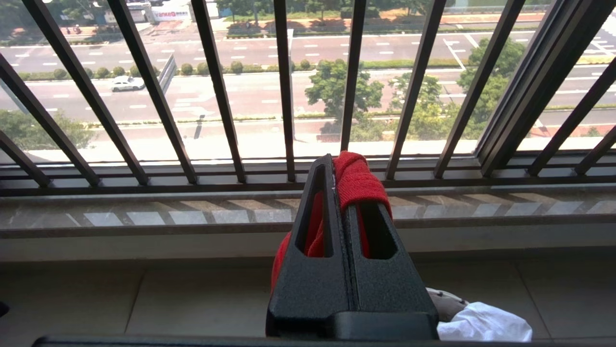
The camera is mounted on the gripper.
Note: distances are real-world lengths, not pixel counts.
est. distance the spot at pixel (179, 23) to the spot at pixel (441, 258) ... 0.970 m
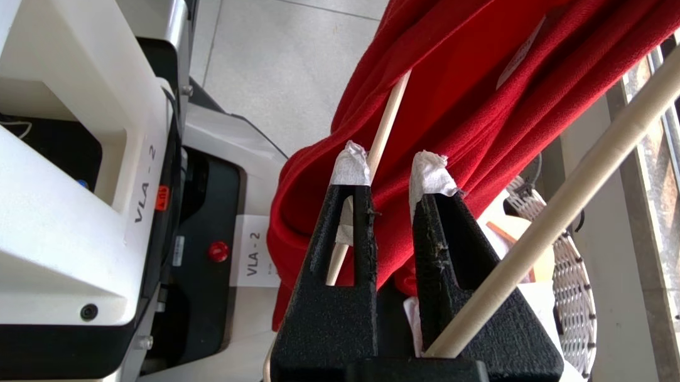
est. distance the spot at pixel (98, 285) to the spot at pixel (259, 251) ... 0.349 m
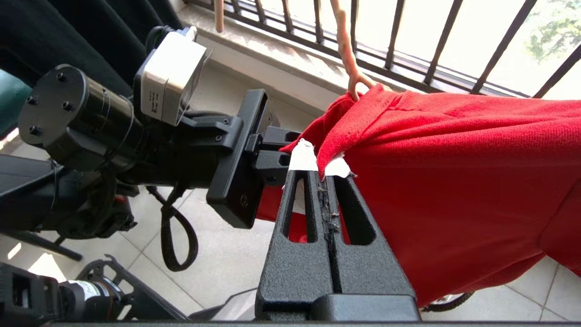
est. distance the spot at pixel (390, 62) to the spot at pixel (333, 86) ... 0.204 m
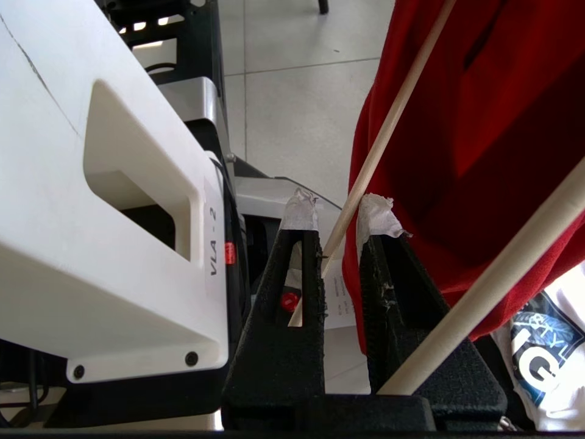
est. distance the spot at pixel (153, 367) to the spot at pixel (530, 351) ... 0.404 m
